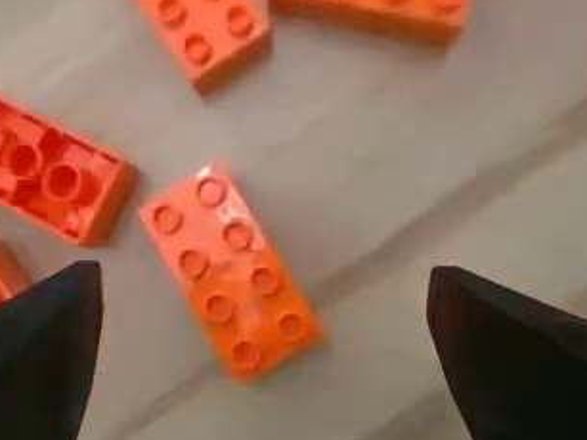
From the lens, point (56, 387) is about 8.5 centimeters away.
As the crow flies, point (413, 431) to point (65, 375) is 15.5 centimeters.
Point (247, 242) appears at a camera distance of 19.5 centimeters.
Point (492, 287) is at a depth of 9.9 centimeters.
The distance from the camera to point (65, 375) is 8.8 centimeters.
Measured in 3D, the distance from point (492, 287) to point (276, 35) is 15.2 centimeters.
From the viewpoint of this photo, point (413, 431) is 21.7 centimeters away.
